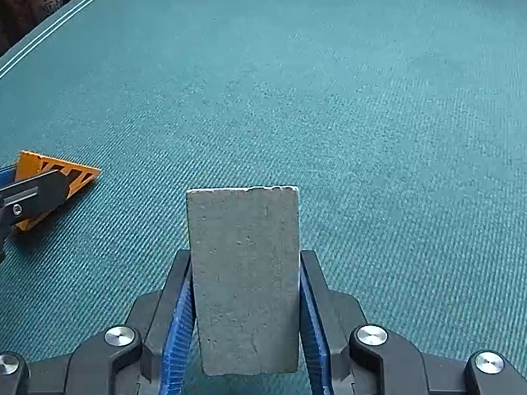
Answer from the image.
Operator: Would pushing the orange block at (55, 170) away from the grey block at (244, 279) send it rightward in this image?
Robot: No
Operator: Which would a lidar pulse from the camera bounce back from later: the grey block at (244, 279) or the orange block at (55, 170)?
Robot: The orange block
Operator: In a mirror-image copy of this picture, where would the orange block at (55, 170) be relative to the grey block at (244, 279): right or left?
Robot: Right
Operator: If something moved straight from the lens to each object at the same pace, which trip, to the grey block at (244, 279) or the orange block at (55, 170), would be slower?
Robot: The orange block
